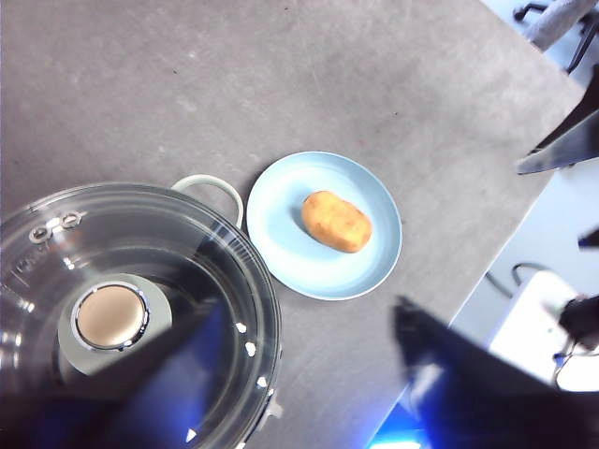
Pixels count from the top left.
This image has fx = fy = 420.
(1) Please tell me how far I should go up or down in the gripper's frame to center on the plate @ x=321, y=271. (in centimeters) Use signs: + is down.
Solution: +16.4
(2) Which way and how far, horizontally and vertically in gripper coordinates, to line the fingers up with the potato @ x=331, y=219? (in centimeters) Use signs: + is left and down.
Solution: (-3.0, +9.7)
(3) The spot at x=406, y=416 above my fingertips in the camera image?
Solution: No.
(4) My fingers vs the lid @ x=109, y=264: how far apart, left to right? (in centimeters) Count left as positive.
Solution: +17.5
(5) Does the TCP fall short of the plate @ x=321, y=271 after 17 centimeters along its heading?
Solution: Yes.
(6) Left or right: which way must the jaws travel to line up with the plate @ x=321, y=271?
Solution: right
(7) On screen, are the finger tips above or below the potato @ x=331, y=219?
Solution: Below.
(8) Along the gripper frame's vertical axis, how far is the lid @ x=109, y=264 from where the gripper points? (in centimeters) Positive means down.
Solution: +9.4
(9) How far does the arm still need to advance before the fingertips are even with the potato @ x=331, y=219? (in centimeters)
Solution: 35.5
